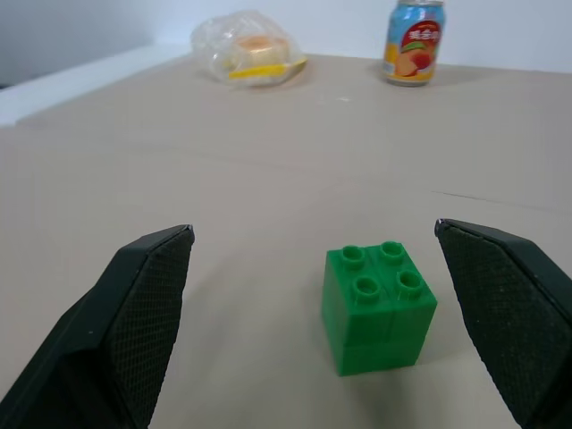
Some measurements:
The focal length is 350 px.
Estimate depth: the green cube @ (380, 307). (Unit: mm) around 120 mm
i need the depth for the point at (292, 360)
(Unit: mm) around 139 mm
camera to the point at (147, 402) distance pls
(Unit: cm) around 6.9 cm
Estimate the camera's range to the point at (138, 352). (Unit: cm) around 6.5 cm
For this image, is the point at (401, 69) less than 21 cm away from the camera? nope
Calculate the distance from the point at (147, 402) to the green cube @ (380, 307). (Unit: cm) around 7.9 cm
